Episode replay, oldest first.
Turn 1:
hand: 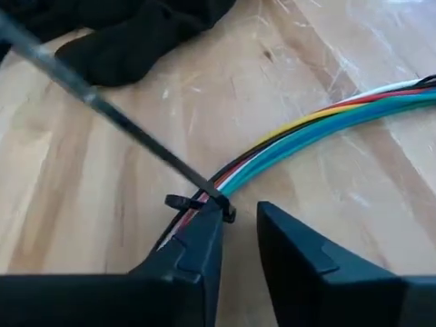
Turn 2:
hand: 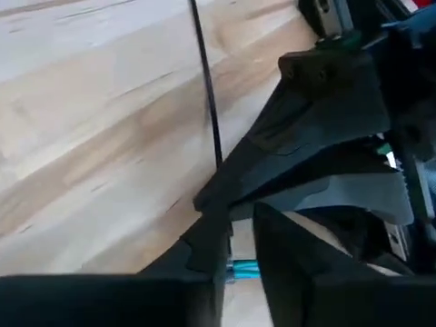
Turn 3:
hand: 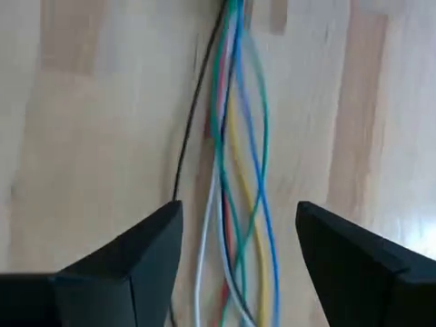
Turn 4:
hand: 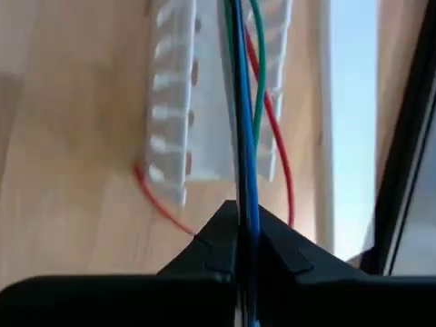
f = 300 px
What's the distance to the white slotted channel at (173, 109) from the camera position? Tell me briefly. Depth: 0.158 m.
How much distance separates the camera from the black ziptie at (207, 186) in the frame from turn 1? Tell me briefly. Close to 0.122 m.
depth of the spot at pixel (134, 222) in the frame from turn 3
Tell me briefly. Looks like 0.159 m.
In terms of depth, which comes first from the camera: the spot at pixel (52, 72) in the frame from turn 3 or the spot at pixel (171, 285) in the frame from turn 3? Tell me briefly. Closer: the spot at pixel (171, 285) in the frame from turn 3
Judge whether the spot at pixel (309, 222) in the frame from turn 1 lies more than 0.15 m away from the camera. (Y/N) N.
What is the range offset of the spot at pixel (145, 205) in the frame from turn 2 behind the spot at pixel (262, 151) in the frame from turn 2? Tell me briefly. Around 0.028 m, I think.
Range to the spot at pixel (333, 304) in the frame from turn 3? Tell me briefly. Maybe 0.082 m.
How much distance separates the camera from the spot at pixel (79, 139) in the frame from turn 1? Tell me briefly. It's about 0.175 m away.
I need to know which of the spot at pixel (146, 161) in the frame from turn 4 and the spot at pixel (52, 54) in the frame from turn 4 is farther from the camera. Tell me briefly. It would be the spot at pixel (146, 161) in the frame from turn 4.
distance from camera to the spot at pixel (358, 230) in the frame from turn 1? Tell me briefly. The depth is 0.099 m.
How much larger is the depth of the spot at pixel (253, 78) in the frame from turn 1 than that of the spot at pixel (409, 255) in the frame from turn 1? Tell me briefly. Approximately 0.072 m.
